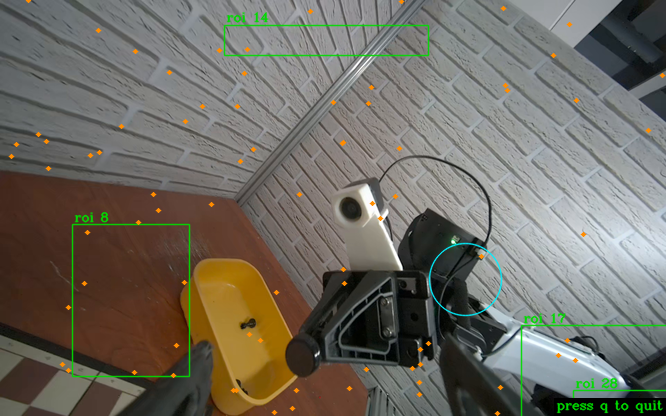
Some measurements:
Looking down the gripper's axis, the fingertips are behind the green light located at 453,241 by 14.1 cm.
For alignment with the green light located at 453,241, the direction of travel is right.
